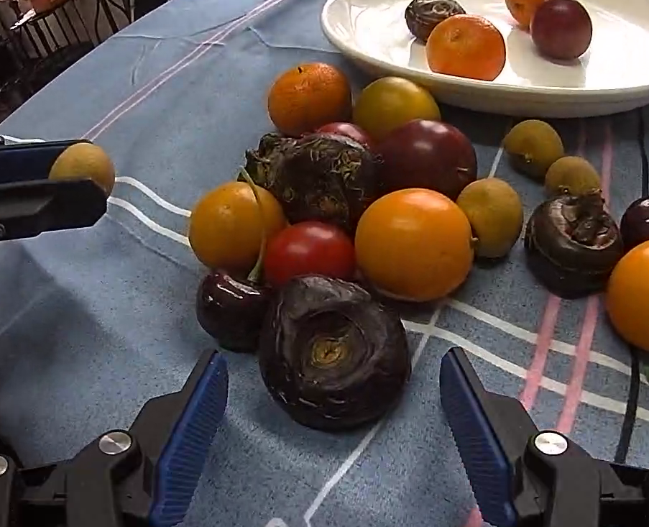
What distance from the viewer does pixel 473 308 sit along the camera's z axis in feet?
0.468

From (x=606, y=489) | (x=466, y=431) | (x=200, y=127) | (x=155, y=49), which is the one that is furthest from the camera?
(x=155, y=49)

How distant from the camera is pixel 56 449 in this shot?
0.124 m

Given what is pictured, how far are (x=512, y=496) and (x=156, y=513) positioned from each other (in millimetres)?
62

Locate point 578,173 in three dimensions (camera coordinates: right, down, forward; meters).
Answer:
(0.099, -0.034, 0.151)

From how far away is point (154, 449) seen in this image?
0.077 meters

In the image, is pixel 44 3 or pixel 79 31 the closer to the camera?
pixel 44 3

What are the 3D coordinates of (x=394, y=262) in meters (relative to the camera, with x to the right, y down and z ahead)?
(0.021, 0.000, 0.135)

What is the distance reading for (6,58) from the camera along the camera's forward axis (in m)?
2.856

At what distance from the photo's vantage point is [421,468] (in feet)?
0.361

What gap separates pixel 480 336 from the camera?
136 millimetres

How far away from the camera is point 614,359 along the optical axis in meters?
0.117

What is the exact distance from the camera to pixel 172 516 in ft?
0.230

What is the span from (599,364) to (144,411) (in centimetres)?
12.9

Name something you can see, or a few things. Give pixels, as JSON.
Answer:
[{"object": "dark brown wrinkled water chestnut", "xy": [333, 350]}]

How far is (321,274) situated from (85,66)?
0.422 meters

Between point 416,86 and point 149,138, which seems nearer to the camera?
point 416,86

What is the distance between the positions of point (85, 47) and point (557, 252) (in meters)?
3.157
